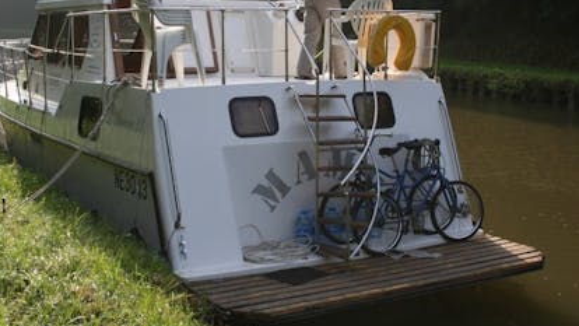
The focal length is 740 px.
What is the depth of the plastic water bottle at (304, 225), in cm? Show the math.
Edges: (310, 208), (310, 241)
Real span ≈ 31.5 cm
Span in pixels = 241 - 208 = 33 px
Distance from the camera = focal length · real span / span in pixels = 740 · 31.5 / 33 = 706.4 cm
